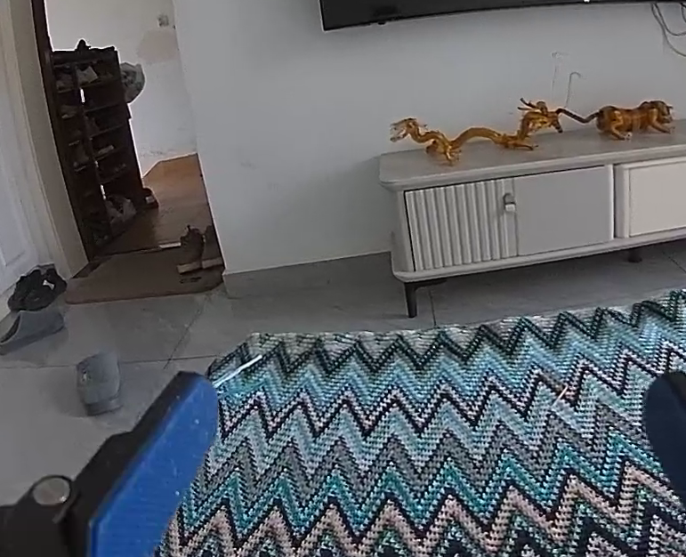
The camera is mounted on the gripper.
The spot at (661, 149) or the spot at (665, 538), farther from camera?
the spot at (661, 149)
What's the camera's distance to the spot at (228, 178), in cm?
172 cm
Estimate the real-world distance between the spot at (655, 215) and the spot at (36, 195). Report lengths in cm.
250 cm
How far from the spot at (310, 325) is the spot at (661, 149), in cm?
112 cm
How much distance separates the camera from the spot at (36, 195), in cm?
225 cm
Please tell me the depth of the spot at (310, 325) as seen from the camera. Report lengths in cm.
158 cm
